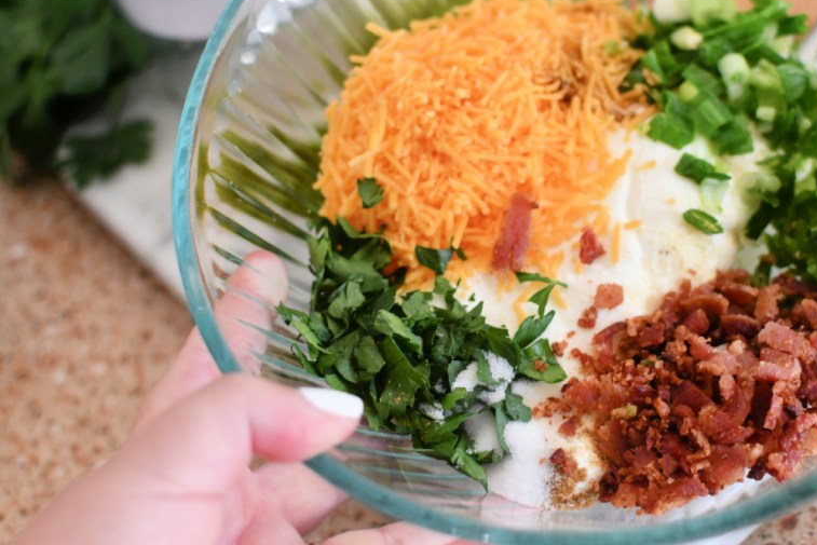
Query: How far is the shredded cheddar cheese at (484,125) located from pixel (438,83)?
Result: 1.8 centimetres.
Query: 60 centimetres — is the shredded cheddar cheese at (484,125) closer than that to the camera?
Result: Yes.
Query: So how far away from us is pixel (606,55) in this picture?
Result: 42.3 centimetres.
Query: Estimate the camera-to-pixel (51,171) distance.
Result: 50.9 centimetres.
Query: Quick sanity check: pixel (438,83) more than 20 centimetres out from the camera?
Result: Yes.
